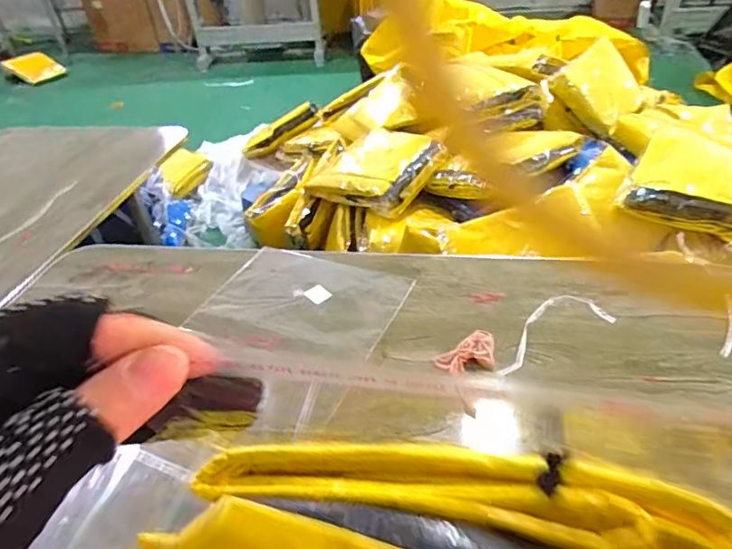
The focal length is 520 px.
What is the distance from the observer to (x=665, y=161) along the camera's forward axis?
1.081 meters

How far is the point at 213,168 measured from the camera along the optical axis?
2083 millimetres

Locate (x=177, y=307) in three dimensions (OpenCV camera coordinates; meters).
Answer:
(-0.302, 0.053, 0.853)

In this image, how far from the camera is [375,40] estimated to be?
256.8cm

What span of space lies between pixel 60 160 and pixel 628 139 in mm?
1441

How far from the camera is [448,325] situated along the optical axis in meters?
0.753

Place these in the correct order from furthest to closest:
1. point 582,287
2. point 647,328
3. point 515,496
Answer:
point 582,287 → point 647,328 → point 515,496

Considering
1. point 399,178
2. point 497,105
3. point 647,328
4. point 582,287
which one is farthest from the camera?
point 497,105

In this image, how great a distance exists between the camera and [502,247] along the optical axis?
1.040 metres

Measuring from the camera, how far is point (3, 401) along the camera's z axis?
0.501ft

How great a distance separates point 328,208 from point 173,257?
0.582 metres

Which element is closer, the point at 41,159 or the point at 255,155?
the point at 41,159

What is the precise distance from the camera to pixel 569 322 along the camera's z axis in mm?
745

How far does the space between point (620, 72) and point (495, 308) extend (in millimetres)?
1139

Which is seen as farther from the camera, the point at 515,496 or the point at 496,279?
the point at 496,279

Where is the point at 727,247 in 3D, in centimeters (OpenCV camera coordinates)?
(72.7, -5.4, 99.4)

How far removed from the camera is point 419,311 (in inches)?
30.80

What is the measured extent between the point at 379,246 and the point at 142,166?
63.0 centimetres

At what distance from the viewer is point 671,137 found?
1118 millimetres

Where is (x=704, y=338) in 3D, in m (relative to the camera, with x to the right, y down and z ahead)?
(0.469, 0.089, 0.688)

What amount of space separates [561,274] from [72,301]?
30.44 inches

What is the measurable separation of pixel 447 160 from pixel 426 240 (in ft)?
0.908

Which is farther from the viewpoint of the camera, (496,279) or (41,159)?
(41,159)
